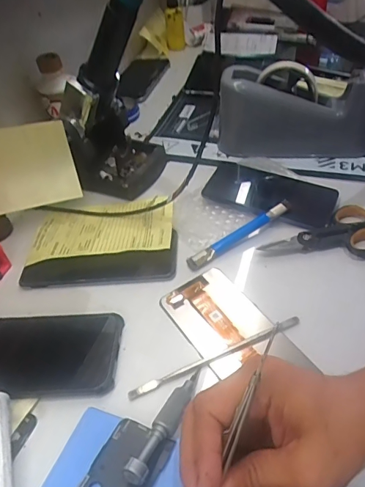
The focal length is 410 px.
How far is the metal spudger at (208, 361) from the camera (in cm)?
36.2
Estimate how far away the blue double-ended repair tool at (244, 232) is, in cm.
46.1
